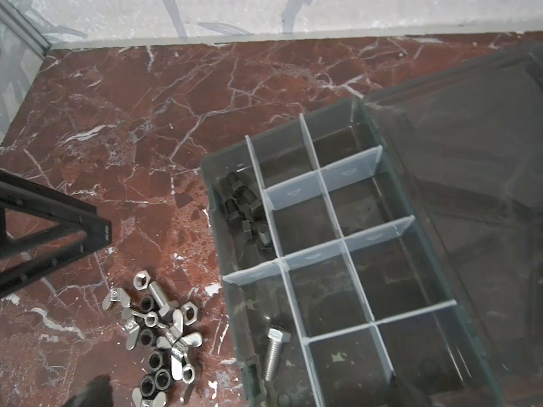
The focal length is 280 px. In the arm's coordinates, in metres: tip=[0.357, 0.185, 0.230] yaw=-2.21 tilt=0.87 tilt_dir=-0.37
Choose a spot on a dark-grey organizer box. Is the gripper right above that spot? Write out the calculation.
Dark-grey organizer box: pixel (488, 402)
Spot straight below the gripper: (306, 356)
Gap right in the image: about 0.138 m
Gap up in the image: about -0.028 m
Image right, in the arm's axes = (cos(yaw), sin(yaw)) = (cos(-2.21), sin(-2.21)) = (-0.597, -0.803)
Image up, in the arm's axes = (-sin(yaw), cos(yaw)) = (0.803, -0.597)
Move = gap right * image right + gap up * image up = 0.138 * (-0.597, -0.803) + (-0.028) * (0.803, -0.597) = (-0.105, -0.094) m
Goal = tip + move = (0.357, 0.185) + (-0.105, -0.094) = (0.252, 0.091) m
Distance to move = sqrt((-0.105)^2 + (-0.094)^2) = 0.141 m
Lined up (within 0.02 m)? 0.141 >= 0.02, so no
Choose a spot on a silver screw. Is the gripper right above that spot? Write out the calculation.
Silver screw: pixel (159, 296)
Spot straight below the gripper: (306, 356)
Gap right in the image: about -0.173 m
Gap up in the image: about 0.065 m
Image right, in the arm's axes = (cos(yaw), sin(yaw)) = (cos(-2.21), sin(-2.21)) = (-0.597, -0.803)
Image up, in the arm's axes = (-sin(yaw), cos(yaw)) = (0.803, -0.597)
Move = gap right * image right + gap up * image up = -0.173 * (-0.597, -0.803) + 0.065 * (0.803, -0.597) = (0.155, 0.100) m
Goal = tip + move = (0.357, 0.185) + (0.155, 0.100) = (0.512, 0.285) m
Distance to move = sqrt(0.155^2 + 0.100^2) = 0.184 m
Lined up (within 0.02 m)? 0.184 >= 0.02, so no
